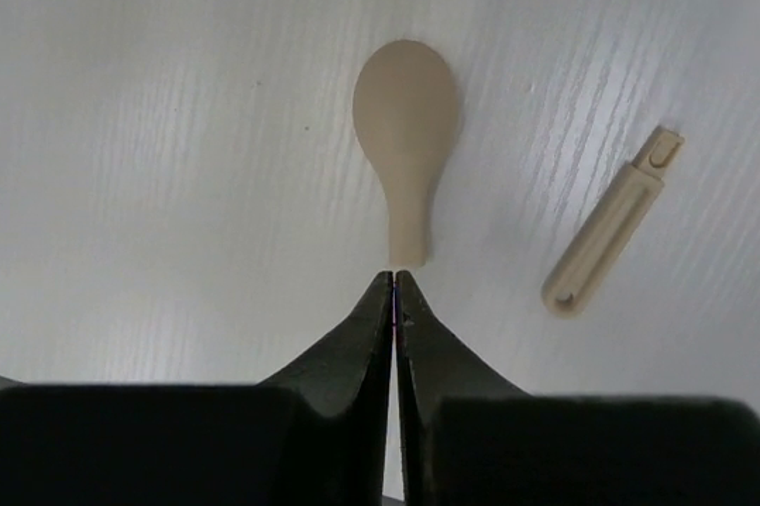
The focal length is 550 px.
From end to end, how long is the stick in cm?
7.4 cm, roughly.

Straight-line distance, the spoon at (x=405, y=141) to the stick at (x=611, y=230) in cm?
~7.6 cm

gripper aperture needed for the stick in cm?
That'd be about 1.5 cm.

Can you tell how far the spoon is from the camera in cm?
18.3 cm, roughly.

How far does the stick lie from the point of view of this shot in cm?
The camera is 18.7 cm from the stick.

